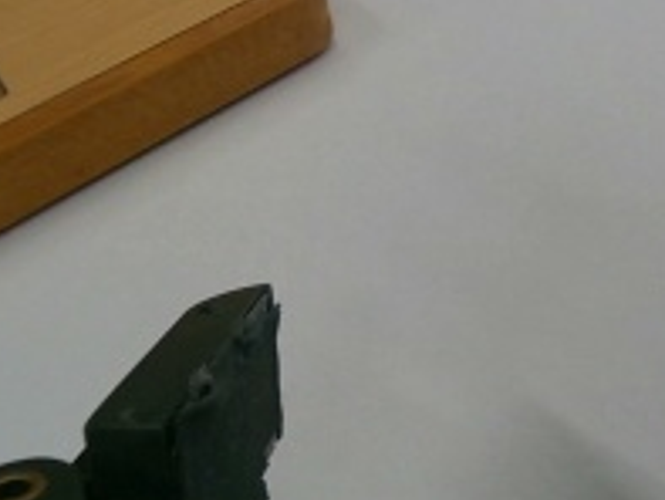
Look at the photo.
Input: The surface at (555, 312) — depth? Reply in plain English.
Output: The range from the camera to the surface at (555, 312) is 14.7 centimetres.
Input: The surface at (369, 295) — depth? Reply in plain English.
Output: The range from the camera to the surface at (369, 295) is 16.0 centimetres.
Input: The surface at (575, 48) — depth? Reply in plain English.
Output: The range from the camera to the surface at (575, 48) is 19.7 centimetres.
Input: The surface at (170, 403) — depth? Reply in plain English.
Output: The range from the camera to the surface at (170, 403) is 7.1 centimetres.
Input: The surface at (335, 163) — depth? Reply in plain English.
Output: The range from the camera to the surface at (335, 163) is 18.7 centimetres.
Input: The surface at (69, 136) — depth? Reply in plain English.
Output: The range from the camera to the surface at (69, 136) is 18.5 centimetres.
